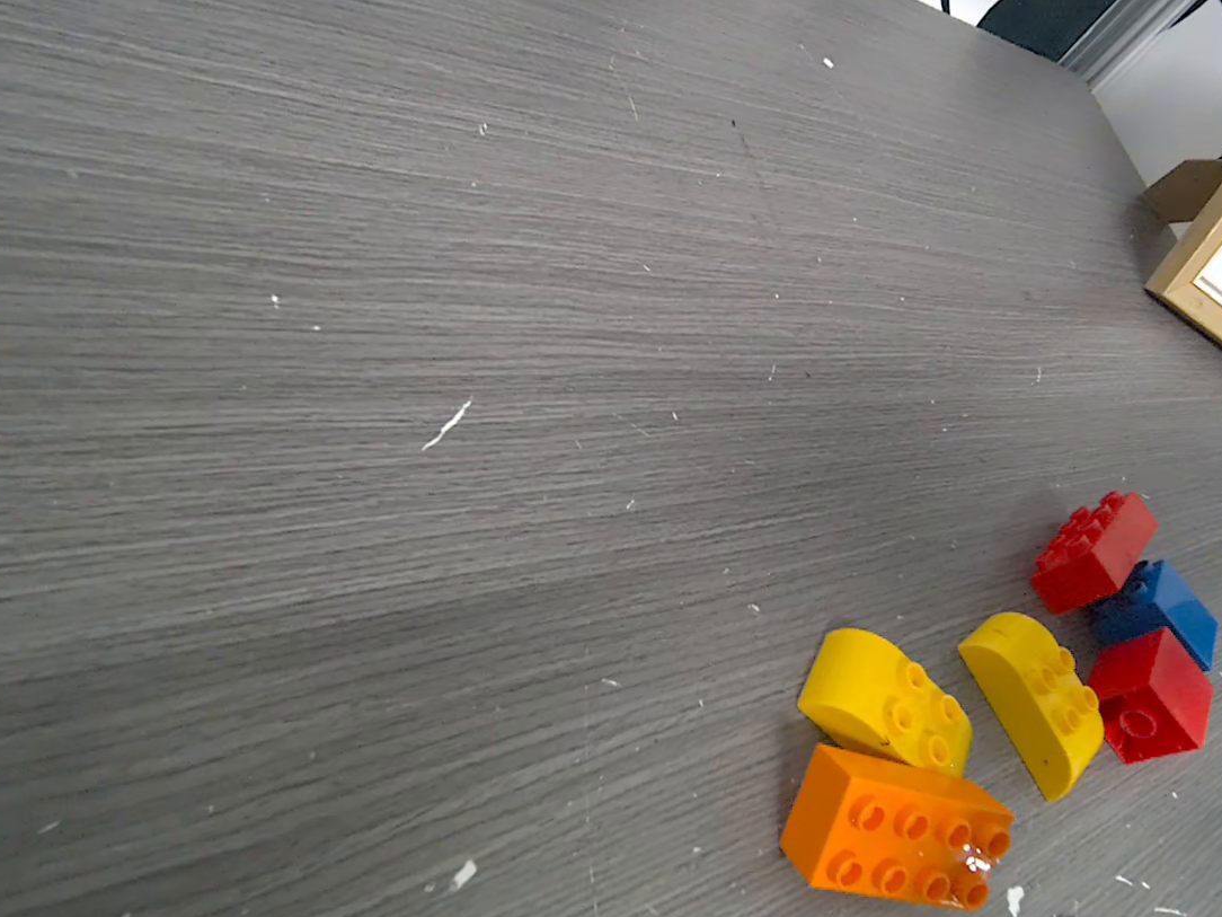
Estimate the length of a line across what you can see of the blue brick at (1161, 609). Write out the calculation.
True size ≈ 4.9 cm
Endpoints: (1111, 598), (1216, 623)
Size in pixels = √((1216 − 1111)² + (623 − 598)²) = 108 px
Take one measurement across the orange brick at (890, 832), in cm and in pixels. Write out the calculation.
True size ≈ 6.5 cm
Endpoints: (793, 809), (999, 859)
Size in pixels = √((999 − 793)² + (859 − 809)²) = 212 px
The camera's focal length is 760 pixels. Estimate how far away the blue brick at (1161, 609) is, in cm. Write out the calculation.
Distance = focal length × true size / size in pixels = 760 × 4.9 / 108 = 34.5 cm
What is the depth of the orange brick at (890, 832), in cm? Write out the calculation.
Distance = focal length × true size / size in pixels = 760 × 6.5 / 212 = 23.3 cm
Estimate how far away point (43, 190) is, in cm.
19.3
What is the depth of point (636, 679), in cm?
22.2
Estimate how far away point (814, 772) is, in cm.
21.8
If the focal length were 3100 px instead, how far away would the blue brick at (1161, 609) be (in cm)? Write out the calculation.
Distance = focal length × true size / size in pixels = 3100 × 4.9 / 108 = 140.6 cm
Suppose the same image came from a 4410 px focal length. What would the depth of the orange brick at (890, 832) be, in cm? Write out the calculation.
Distance = focal length × true size / size in pixels = 4410 × 6.5 / 212 = 135.2 cm
